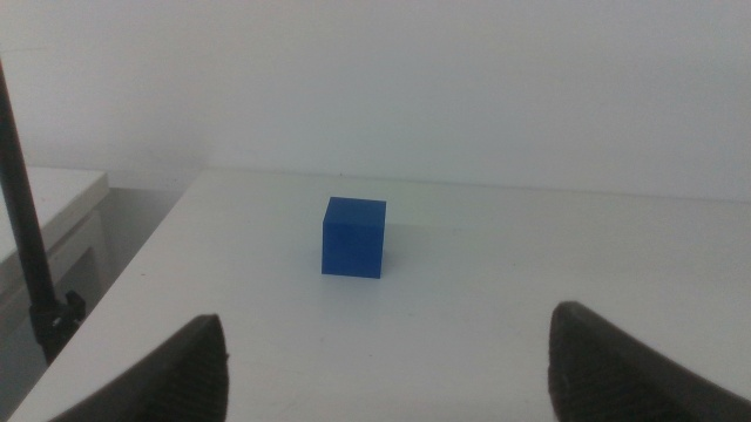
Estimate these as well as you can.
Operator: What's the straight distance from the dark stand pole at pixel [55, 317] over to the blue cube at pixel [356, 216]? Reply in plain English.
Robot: Looks like 27.0 cm.
